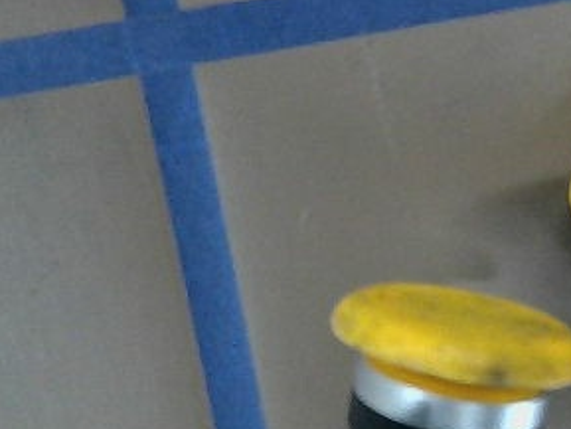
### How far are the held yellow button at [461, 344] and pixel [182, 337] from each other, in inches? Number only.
2.6

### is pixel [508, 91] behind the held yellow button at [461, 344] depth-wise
Yes

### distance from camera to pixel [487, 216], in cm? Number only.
18.0

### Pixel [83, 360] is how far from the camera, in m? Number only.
0.186

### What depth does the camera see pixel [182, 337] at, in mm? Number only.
185

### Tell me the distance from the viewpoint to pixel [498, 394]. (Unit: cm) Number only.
13.8

